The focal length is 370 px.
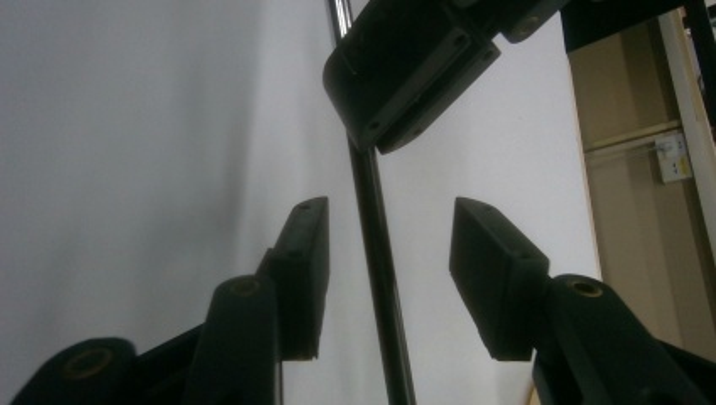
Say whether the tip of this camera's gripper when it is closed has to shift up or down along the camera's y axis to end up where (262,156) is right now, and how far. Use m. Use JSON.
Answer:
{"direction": "up", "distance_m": 0.025}

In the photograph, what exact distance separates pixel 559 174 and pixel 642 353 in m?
0.414

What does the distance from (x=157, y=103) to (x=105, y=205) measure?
3.7 cm

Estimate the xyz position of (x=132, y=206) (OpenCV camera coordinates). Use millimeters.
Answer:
(-69, 1, 112)

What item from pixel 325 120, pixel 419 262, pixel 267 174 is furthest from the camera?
pixel 419 262

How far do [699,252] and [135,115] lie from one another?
153.4cm

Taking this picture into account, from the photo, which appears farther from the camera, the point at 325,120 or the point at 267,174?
the point at 325,120

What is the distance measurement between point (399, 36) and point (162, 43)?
0.287 ft

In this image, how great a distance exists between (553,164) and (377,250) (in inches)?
14.95

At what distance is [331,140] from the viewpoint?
0.572ft

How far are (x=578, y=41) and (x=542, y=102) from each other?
2.721 ft

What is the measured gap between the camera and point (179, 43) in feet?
0.422

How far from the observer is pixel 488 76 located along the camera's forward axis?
0.310 m

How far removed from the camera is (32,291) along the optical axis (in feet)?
0.308

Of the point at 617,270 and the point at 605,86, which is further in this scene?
the point at 605,86

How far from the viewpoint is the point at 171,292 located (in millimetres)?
117

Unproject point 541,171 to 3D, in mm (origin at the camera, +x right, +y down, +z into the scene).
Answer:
(188, -32, 374)

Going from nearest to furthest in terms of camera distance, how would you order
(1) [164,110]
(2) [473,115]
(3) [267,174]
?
(1) [164,110], (3) [267,174], (2) [473,115]

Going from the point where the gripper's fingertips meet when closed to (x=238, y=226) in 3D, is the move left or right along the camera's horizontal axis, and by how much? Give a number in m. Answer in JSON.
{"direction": "left", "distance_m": 0.053}

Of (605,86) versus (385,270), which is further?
(605,86)

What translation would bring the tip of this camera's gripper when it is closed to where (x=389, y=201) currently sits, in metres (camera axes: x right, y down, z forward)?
(0.008, -0.007, 0.085)

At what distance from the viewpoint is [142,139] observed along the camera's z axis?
4.59 inches

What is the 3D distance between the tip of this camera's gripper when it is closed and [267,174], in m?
0.059

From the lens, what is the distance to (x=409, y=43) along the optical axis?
8.3 centimetres

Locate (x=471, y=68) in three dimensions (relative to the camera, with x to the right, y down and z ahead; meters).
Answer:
(0.028, -0.033, 0.089)

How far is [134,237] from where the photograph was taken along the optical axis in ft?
0.366

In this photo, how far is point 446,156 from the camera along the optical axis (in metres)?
0.246
